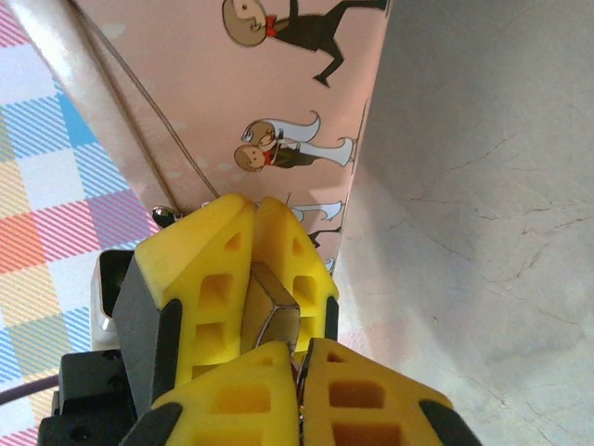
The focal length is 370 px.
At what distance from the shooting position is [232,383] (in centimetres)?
7.1

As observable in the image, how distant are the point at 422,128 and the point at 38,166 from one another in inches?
25.19

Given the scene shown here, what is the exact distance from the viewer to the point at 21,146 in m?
0.59

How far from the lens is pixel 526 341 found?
0.463ft

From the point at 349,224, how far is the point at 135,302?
0.25 metres

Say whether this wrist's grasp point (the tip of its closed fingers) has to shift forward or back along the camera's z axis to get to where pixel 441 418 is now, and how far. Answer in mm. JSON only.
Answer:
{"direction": "back", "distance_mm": 36}

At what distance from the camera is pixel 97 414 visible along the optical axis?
119 millimetres

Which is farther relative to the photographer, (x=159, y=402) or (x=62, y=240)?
(x=62, y=240)

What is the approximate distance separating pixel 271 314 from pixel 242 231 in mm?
25

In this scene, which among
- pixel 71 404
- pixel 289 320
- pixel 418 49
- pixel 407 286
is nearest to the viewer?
pixel 289 320

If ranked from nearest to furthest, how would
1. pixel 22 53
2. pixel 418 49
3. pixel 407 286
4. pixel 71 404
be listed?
1. pixel 71 404
2. pixel 418 49
3. pixel 407 286
4. pixel 22 53

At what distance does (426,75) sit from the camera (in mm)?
161

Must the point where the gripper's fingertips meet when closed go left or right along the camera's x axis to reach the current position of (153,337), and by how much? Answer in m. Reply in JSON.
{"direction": "left", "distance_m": 0.037}

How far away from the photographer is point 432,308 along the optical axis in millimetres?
215

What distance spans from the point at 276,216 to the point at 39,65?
0.68 meters

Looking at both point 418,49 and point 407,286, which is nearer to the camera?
point 418,49

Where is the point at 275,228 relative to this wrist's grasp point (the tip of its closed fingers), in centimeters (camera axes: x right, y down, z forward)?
(-0.7, -3.4, 2.3)

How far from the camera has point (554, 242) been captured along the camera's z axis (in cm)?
11.7

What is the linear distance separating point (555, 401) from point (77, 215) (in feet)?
2.17

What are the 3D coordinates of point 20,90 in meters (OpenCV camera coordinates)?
(-0.443, -0.217, 0.588)

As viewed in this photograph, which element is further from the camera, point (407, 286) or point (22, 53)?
point (22, 53)

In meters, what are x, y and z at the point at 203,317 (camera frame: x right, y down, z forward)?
(-0.024, 0.025, 0.099)

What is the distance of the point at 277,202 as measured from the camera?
11.8 centimetres

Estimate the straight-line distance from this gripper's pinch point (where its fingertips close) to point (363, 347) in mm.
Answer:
335

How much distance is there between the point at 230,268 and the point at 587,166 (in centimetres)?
10.3

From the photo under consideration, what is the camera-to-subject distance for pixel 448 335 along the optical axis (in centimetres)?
20.3

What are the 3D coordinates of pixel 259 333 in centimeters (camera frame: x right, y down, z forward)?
(-0.9, 2.9, 9.8)
